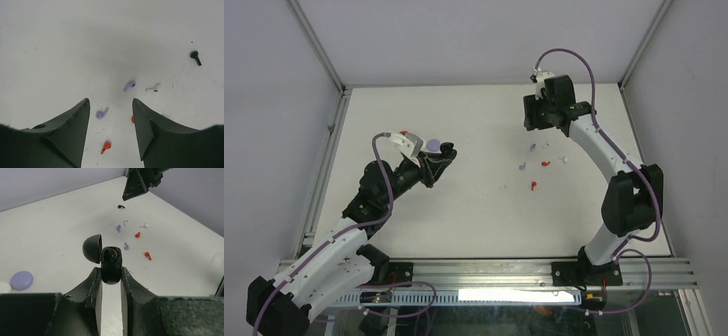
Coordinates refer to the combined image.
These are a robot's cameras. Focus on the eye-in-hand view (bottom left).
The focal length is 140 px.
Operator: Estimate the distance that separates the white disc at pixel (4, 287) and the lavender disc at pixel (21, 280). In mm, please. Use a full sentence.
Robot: A straight line from the white disc at pixel (4, 287) to the lavender disc at pixel (21, 280) would be 38 millimeters long.
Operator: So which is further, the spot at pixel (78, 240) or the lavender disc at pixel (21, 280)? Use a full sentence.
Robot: In this photo, of the spot at pixel (78, 240) and the lavender disc at pixel (21, 280), the more distant one is the spot at pixel (78, 240).
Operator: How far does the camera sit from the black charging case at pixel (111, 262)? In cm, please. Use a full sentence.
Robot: The distance from the camera to the black charging case at pixel (111, 262) is 12.1 centimeters.
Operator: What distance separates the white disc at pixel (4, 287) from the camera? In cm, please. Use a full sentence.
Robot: The z-distance from the camera to the white disc at pixel (4, 287) is 32.2 centimeters.
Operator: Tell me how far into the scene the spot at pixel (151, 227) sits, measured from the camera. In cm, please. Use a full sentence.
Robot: The camera sees the spot at pixel (151, 227) at a depth of 57.8 centimeters.
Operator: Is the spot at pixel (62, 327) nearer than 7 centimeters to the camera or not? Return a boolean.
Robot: true
